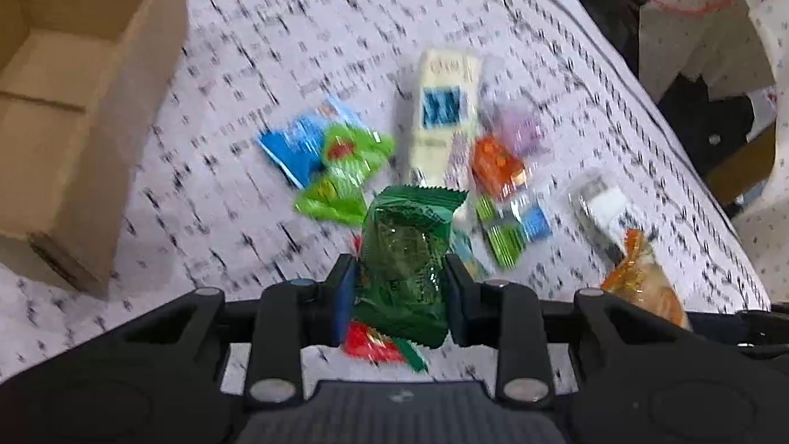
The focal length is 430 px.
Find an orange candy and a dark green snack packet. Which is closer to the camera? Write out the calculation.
Orange candy: at (495, 165), depth ~ 27.1 cm
Dark green snack packet: at (405, 255), depth ~ 13.0 cm
Comparison: 13.0 < 27.1
Answer: dark green snack packet
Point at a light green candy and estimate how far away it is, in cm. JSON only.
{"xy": [342, 179], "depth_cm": 24.3}
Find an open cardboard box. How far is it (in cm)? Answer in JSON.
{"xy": [39, 97], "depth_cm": 22.1}
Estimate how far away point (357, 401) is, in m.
0.057
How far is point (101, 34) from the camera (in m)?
0.258
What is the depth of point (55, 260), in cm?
13.3
